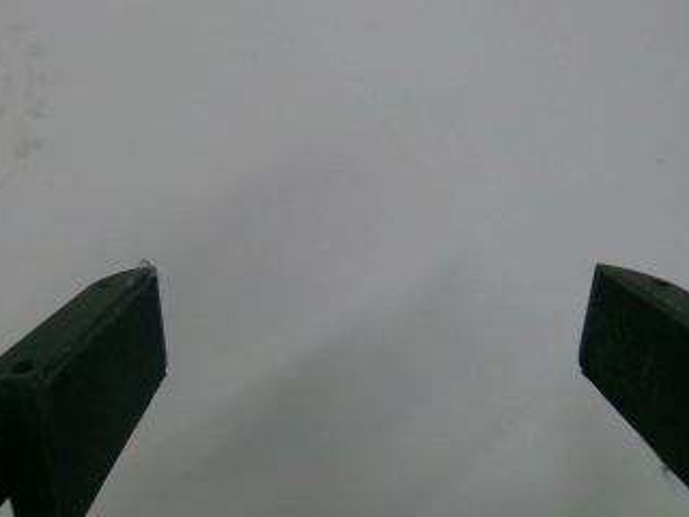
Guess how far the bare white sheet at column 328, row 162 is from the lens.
~7.1 inches
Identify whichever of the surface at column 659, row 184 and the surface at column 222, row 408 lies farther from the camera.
the surface at column 659, row 184
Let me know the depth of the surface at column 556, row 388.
~5.3 inches
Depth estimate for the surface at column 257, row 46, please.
~8.7 inches
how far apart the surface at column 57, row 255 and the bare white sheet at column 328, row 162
~4.1 inches
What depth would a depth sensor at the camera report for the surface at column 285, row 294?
~6.0 inches
